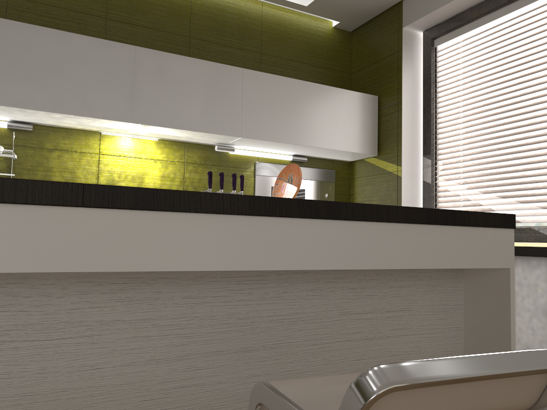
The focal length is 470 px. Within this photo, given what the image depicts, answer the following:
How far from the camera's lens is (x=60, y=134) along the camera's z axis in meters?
2.71

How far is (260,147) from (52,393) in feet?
7.20

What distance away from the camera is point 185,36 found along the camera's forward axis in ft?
10.1

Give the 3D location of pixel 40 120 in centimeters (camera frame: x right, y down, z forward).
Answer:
(-126, -46, 256)

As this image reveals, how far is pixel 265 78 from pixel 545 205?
5.73 feet

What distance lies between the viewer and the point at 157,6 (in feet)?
9.89

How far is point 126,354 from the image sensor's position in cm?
127

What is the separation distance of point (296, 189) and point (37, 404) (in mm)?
1064

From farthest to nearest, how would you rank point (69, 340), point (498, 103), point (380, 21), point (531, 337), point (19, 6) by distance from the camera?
point (498, 103) > point (380, 21) > point (19, 6) > point (531, 337) > point (69, 340)

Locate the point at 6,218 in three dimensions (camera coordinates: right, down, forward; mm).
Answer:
(-551, 27, 976)

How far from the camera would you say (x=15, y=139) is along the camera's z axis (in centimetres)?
260

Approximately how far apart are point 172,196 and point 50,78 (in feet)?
5.43

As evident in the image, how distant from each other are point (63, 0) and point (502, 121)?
10.4 m

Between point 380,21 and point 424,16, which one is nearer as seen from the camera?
point 424,16

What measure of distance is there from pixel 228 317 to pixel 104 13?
2259 mm

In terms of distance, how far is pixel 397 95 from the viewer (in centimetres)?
323

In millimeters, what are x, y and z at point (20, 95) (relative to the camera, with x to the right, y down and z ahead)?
(-1241, -539, 2324)

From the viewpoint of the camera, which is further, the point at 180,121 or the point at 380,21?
the point at 380,21

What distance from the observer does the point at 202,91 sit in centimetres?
277

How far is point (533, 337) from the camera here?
2289 millimetres

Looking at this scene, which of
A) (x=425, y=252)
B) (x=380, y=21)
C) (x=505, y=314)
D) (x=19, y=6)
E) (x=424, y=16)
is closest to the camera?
(x=425, y=252)

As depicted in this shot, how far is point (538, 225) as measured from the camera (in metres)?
10.5

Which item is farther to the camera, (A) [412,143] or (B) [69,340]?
(A) [412,143]
